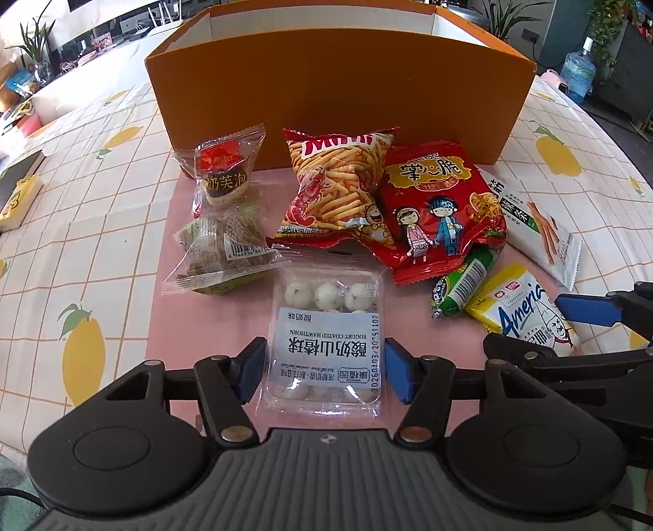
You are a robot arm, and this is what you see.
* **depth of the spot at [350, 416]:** 132mm
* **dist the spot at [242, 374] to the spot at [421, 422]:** 65mm
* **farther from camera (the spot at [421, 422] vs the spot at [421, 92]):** The spot at [421, 92]
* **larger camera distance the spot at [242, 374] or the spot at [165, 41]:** The spot at [165, 41]
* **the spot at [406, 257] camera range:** 173mm
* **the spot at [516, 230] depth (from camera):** 196mm
